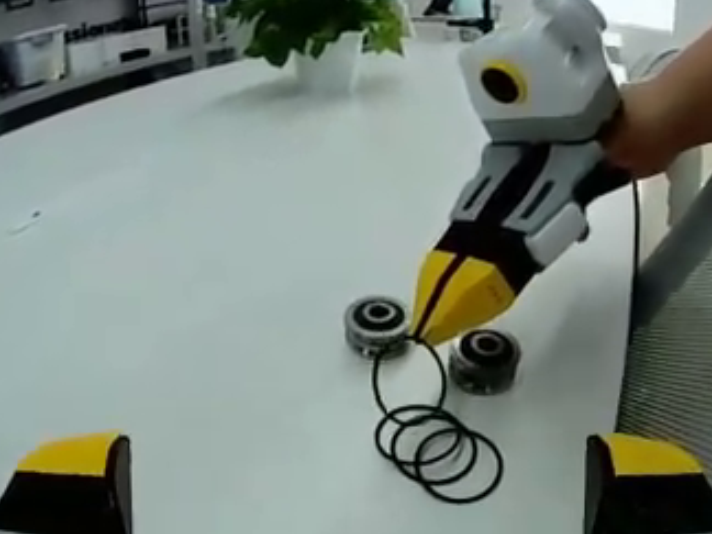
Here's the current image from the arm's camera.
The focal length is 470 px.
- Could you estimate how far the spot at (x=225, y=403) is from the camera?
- 10.0 inches
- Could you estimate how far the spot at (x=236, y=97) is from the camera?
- 36.1 inches
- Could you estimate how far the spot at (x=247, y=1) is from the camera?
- 30.3 inches
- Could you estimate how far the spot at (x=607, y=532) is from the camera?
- 2.8 inches
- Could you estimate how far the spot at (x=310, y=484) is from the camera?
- 8.3 inches
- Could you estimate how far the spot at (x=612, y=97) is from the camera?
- 8.3 inches
